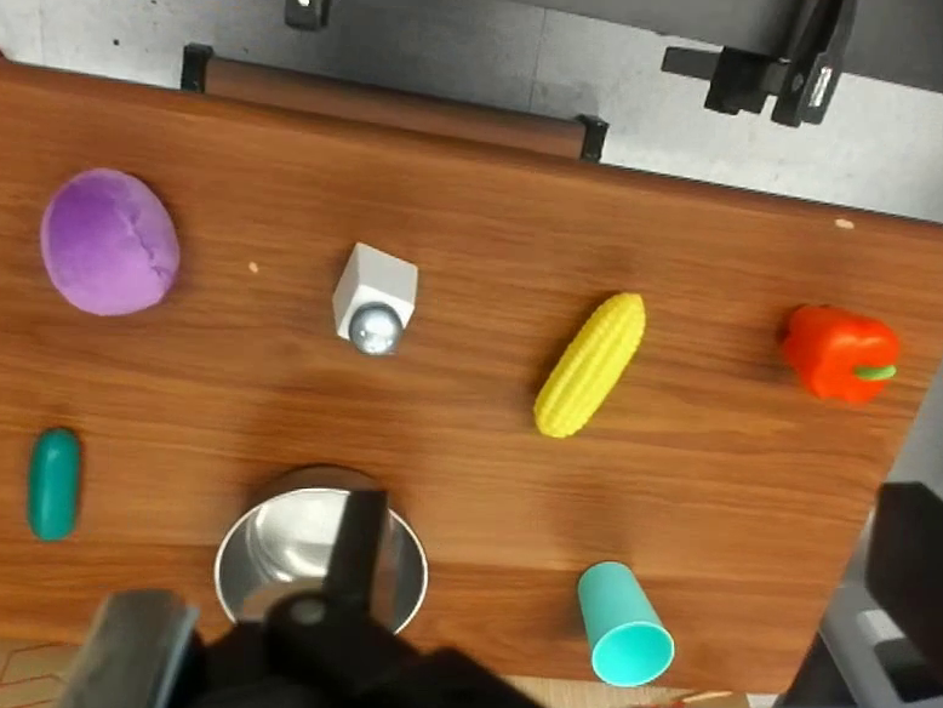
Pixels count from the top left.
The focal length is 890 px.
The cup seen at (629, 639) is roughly 44 millimeters across.
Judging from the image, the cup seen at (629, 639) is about 78 millimeters long.
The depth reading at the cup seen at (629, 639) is 555 millimeters.
